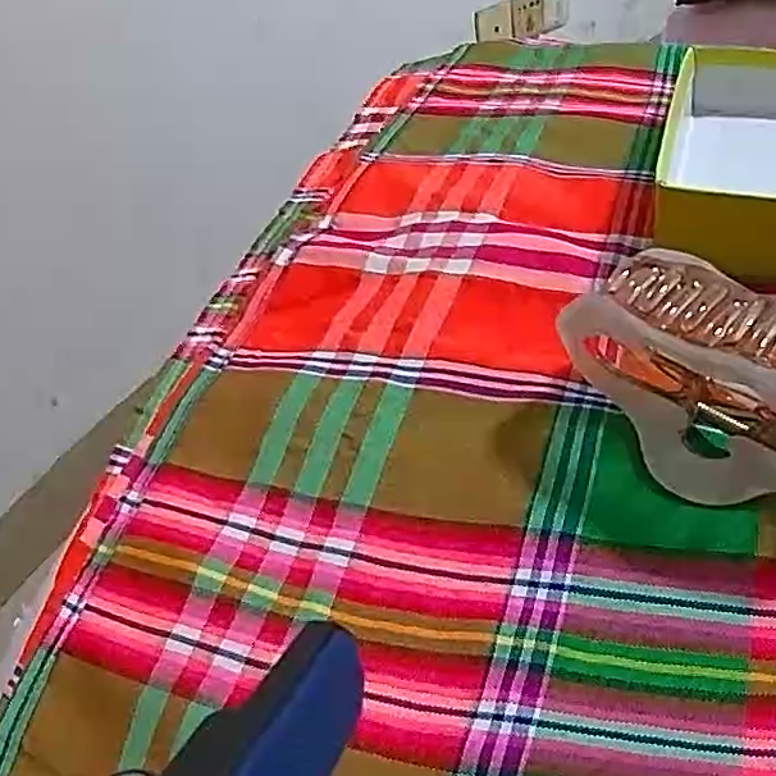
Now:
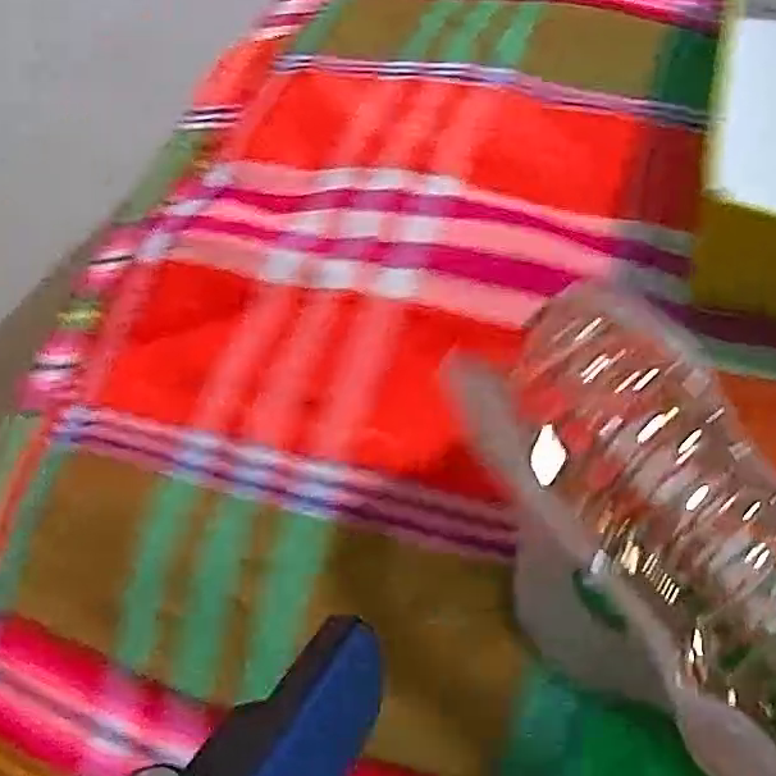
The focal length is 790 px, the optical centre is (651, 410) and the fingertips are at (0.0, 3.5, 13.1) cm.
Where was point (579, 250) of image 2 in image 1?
[580, 247]
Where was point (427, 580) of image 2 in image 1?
[481, 415]
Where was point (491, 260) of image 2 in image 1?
[520, 251]
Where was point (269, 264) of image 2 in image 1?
[367, 261]
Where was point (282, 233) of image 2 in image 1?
[373, 247]
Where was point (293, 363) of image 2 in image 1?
[385, 310]
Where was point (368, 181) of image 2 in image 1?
[432, 218]
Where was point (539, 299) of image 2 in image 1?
[553, 272]
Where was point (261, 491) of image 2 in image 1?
[364, 375]
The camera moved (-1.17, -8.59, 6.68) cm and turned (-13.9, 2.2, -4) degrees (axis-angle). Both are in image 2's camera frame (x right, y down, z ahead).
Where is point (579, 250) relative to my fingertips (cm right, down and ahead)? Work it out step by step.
Match in image 1: (580, 247)
Lens distortion: small
Corrected for the turn = (580, 247) rotated by (13.9, -2.2, 4) degrees = (561, 25)
Shift in y = 25 - 250 = -225 px
Pixels from centre = 25 - 410 = -385 px
Depth = (focal length * move down - pixels from centre * move ahead) / shift = (790 * (-8.59) - (-385) * 6.68) / (-225) = (-6786.1 - (-2571.8)) / (-225) = -4214.3 / (-225) = 18.7 cm
Right of the camera = (x - centre x) * depth / focal length = (579 - 651) * 18.7 / 790 = -1.7 cm
Down from the camera = (y - centre y) * depth / focal length = (250 - 410) * 18.7 / 790 = -3.8 cm
From the fingertips = (right, down, depth) - fingertips = (-1.7, -3.8, 18.7) - (0.0, 3.5, 13.1) = (-1.7, -7.3, 5.6) cm
Is that point where the fingertips would close? no
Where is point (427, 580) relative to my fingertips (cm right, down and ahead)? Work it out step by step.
Match in image 1: (481, 415)
Lens distortion: small
Corrected for the turn = (481, 415) rotated by (13.9, -2.2, 4) degrees = (450, 205)
Shift in y = 205 - 580 = -375 px
Pixels from centre = 205 - 410 = -205 px
Depth = (focal length * move down - pixels from centre * move ahead) / shift = (790 * (-8.59) - (-205) * 6.68) / (-375) = (-6786.1 - (-1369.4)) / (-375) = -5416.7 / (-375) = 14.4 cm
Right of the camera ≈ -4.3 cm
Down from the camera ≈ 3.3 cm
From the fingertips = (right, down, depth) - fingertips = (-4.3, 3.3, 14.4) - (0.0, 3.5, 13.1) = (-4.3, -0.2, 1.3) cm
Is that point where the fingertips would close? maybe
